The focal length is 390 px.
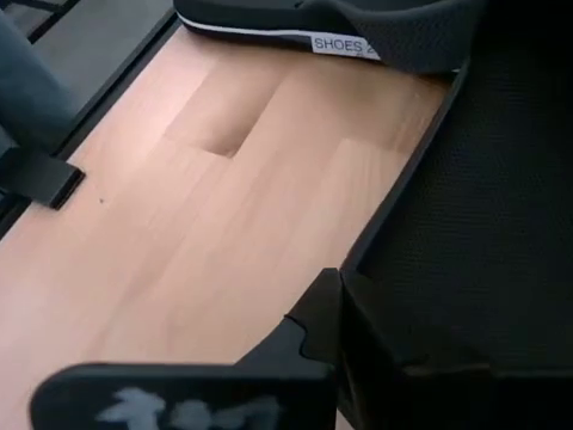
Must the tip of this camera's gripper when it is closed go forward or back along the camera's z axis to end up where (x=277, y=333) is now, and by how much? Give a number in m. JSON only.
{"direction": "back", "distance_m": 0.041}

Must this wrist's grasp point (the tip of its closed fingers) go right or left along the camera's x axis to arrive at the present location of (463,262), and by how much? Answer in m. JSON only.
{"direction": "right", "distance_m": 0.057}

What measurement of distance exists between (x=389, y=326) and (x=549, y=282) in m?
0.115

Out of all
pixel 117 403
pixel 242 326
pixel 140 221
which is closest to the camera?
pixel 117 403

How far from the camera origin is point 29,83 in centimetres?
71.2

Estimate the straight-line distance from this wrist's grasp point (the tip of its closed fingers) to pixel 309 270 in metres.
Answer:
0.054

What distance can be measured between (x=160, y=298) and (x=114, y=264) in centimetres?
3.0

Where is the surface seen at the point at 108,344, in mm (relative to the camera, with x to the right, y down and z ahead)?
(-74, 54, 161)

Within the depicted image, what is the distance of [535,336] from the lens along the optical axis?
139 mm

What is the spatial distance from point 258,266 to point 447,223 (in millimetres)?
82

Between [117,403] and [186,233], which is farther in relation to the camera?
[186,233]

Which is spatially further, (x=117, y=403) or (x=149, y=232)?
(x=149, y=232)

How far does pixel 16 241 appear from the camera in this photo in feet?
0.633

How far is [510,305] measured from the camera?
0.474ft

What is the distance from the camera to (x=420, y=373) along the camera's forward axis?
0.171ft

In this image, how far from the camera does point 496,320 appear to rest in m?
0.143

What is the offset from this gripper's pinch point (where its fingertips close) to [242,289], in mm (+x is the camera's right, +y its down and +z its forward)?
(-33, 12, 53)

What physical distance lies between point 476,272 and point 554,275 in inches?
1.18

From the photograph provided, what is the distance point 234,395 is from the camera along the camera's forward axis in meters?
0.035

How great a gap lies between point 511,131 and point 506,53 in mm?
44

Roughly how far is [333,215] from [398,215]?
2.8 cm

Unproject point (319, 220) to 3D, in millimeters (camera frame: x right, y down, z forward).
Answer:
(15, 2, 172)

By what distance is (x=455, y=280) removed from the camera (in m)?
0.150

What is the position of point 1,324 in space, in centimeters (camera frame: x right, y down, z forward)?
(-12.6, 4.9, 17.4)

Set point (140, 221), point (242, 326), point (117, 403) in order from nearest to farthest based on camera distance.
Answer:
point (117, 403) → point (242, 326) → point (140, 221)

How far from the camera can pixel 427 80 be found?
0.205 m

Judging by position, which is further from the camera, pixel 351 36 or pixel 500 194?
pixel 351 36
